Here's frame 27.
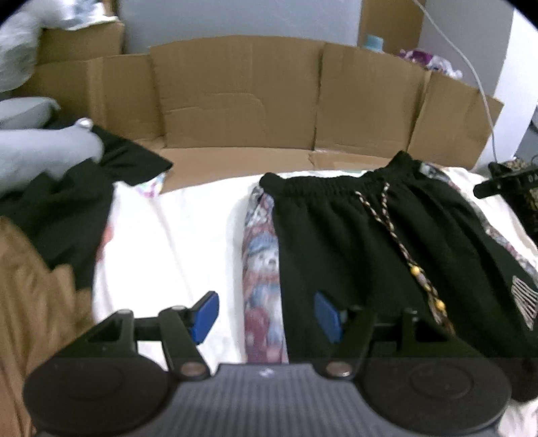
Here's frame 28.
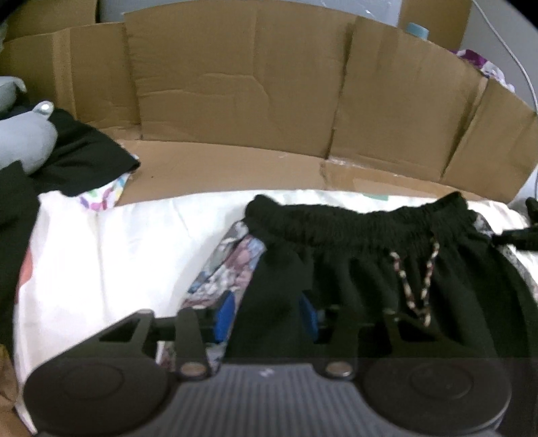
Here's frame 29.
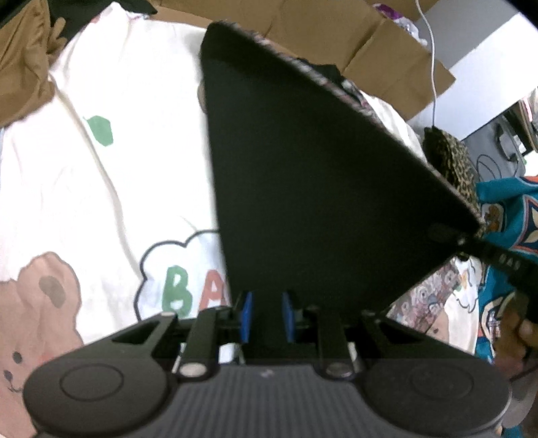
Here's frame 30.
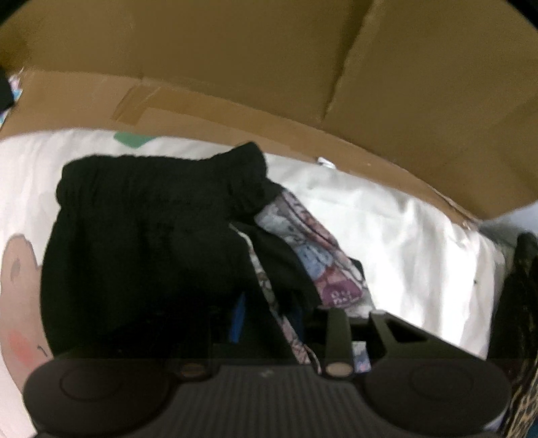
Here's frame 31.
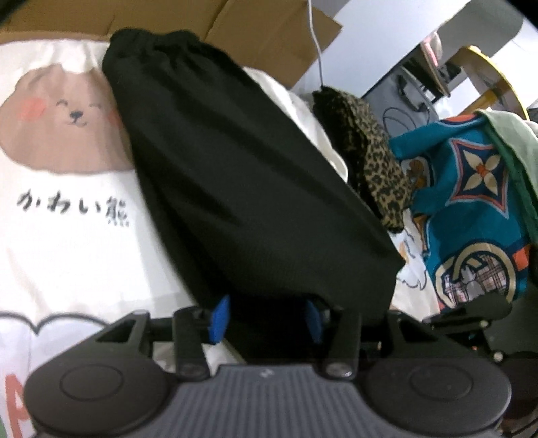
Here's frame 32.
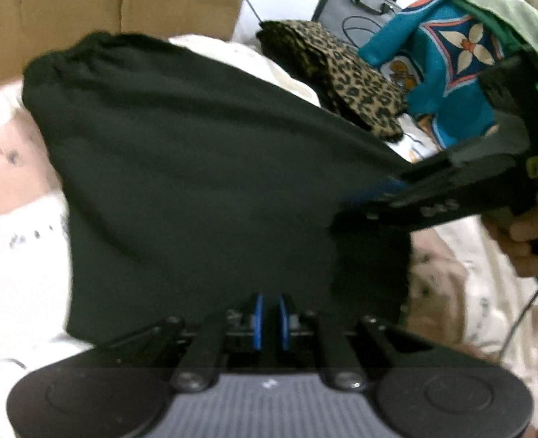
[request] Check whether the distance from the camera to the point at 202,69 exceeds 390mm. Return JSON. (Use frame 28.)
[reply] {"estimate": false}
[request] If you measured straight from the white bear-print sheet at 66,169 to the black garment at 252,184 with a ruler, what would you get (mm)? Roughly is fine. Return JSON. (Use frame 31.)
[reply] {"estimate_mm": 184}
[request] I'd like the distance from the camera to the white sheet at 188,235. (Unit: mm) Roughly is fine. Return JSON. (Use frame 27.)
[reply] {"estimate_mm": 299}
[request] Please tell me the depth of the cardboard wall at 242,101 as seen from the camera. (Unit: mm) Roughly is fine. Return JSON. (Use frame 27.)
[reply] {"estimate_mm": 409}
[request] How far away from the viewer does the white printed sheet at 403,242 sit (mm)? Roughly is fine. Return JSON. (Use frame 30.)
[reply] {"estimate_mm": 182}
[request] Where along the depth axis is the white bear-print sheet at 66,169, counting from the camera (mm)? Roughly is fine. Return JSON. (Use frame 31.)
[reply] {"estimate_mm": 153}
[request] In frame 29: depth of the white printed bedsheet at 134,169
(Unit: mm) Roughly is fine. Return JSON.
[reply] {"estimate_mm": 231}
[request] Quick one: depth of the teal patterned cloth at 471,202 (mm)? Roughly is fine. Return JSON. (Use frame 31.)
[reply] {"estimate_mm": 420}
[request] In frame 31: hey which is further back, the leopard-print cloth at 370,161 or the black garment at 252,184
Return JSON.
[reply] {"estimate": "leopard-print cloth"}
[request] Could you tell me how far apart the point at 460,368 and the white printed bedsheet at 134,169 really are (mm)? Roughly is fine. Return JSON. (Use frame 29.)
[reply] {"estimate_mm": 288}
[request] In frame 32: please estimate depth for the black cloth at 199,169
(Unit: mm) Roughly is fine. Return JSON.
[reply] {"estimate_mm": 216}
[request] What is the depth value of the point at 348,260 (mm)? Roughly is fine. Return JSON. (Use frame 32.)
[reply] {"estimate_mm": 209}
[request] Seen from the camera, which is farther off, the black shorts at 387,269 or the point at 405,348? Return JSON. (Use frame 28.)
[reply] {"estimate": "black shorts at 387,269"}
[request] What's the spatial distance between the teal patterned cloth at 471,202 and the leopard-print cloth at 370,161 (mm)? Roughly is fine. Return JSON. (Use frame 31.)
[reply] {"estimate_mm": 288}
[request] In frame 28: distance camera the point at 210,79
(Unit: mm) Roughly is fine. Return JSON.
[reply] {"estimate_mm": 285}
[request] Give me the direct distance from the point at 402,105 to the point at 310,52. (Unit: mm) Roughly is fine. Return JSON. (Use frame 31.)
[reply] {"estimate_mm": 541}
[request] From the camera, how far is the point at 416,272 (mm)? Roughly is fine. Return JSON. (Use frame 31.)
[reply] {"estimate_mm": 425}
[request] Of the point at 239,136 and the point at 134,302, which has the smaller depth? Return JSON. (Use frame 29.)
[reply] {"estimate": "point at 134,302"}
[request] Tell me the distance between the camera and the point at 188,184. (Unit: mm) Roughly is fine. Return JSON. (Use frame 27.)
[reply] {"estimate_mm": 399}
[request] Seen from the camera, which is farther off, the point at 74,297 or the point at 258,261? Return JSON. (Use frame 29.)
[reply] {"estimate": "point at 258,261"}
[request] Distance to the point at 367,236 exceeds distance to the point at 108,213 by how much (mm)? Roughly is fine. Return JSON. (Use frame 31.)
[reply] {"estimate_mm": 167}
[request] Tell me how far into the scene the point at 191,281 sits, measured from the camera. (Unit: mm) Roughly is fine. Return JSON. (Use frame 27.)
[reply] {"estimate_mm": 262}
